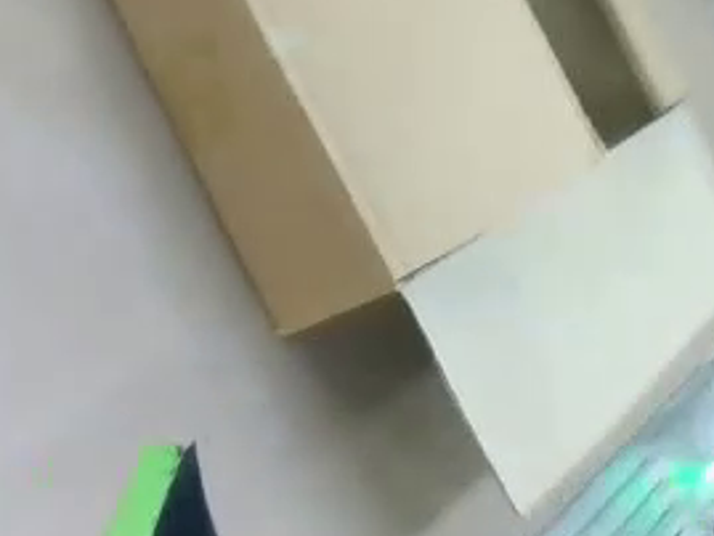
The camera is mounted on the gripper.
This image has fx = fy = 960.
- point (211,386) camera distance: 48.6 centimetres
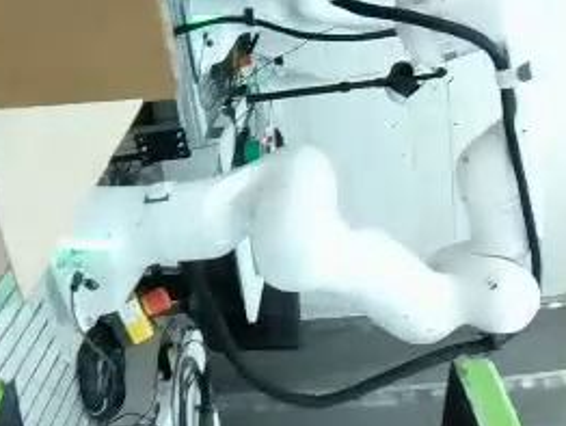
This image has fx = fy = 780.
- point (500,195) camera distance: 111.8 centimetres
